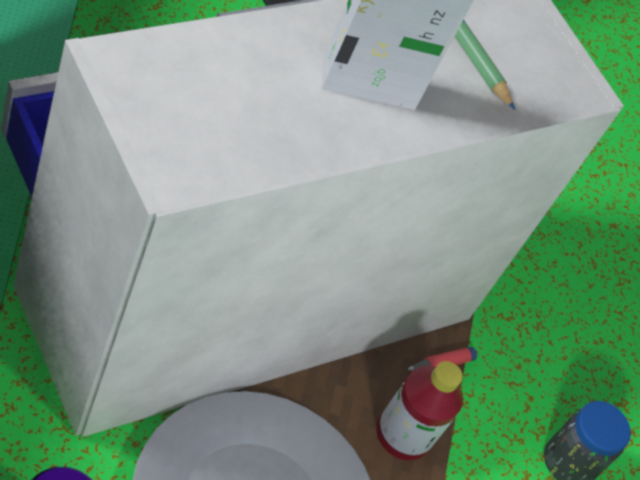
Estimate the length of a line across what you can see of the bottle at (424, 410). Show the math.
Actual size ≈ 6.4 cm
Opposite edges: (398, 391), (446, 427)
Size in pixels = √((446 - 398)² + (427 - 391)²) = 60 px
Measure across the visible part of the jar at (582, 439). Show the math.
Actual size ≈ 6.5 cm
Opposite edges: (566, 423), (608, 465)
Size in pixels = √((608 - 566)² + (465 - 423)²) = 59 px
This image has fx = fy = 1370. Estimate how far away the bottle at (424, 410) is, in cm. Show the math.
Depth = focal length · actual size / size in pixels = 1370 · 6.4 / 60 = 146.1 cm
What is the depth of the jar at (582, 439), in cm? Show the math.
Depth = focal length · actual size / size in pixels = 1370 · 6.5 / 59 = 150.9 cm
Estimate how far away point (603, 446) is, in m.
1.50
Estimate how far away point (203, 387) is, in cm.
146.5
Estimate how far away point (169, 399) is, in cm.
145.0
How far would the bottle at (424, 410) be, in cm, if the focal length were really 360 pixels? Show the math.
Depth = focal length · actual size / size in pixels = 360 · 6.4 / 60 = 38.4 cm
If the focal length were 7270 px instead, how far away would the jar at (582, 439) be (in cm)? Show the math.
Depth = focal length · actual size / size in pixels = 7270 · 6.5 / 59 = 800.9 cm
